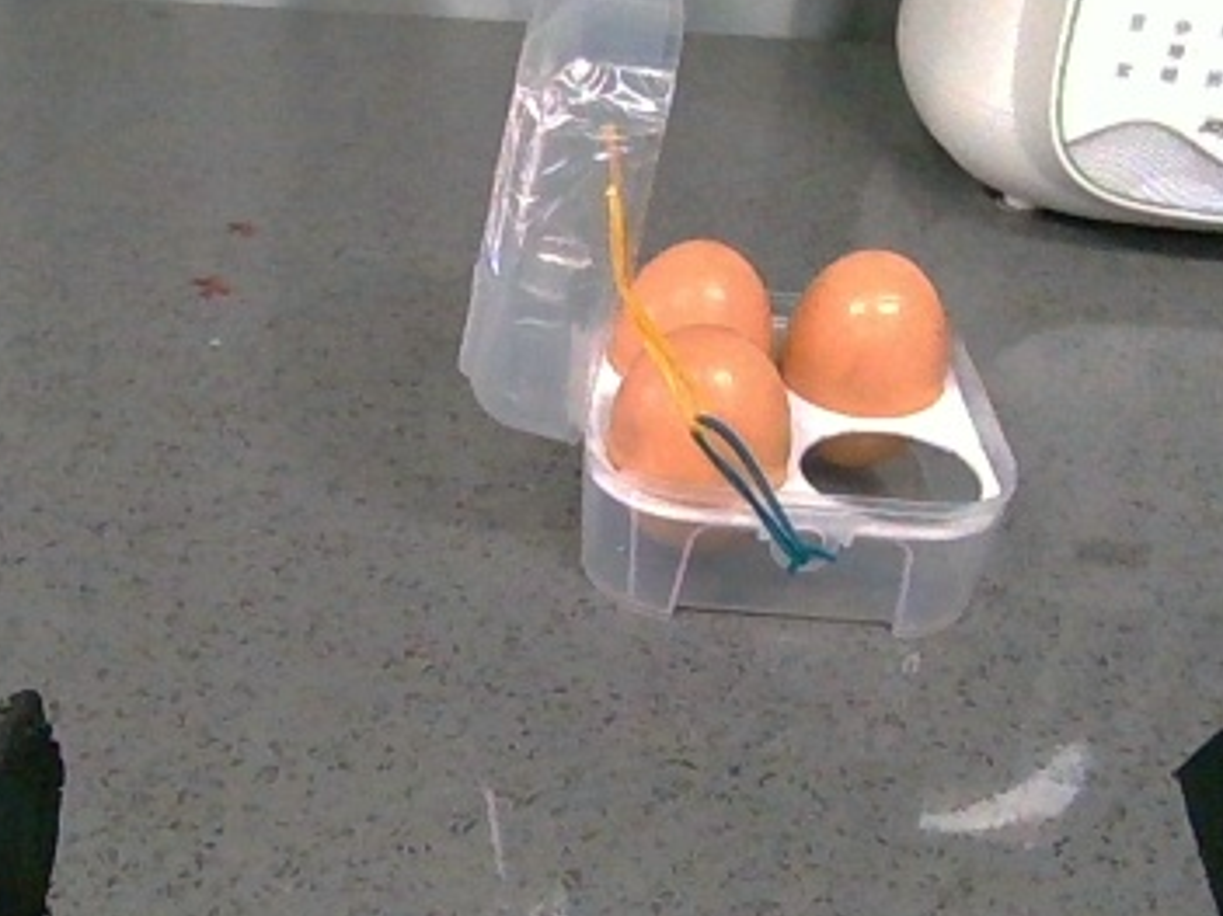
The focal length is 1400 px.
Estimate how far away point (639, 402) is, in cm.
31.2
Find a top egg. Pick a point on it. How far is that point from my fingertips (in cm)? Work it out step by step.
Where the fingertips would meet: pixel (621, 746), depth: about 10.2 cm
Top egg: pixel (869, 336), depth: about 33.8 cm
Ahead = object depth - fingertip depth = 33.8 - 10.2 = 23.6 cm
Right of the fingertips: about 8.1 cm
Down from the fingertips: about -5.0 cm
Distance = sqrt(ahead^2 + right^2 + down^2) = sqrt(23.6^2 + 8.1^2 + (-5.0)^2) = 25.4 cm
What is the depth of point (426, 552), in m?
0.341
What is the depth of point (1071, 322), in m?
0.470
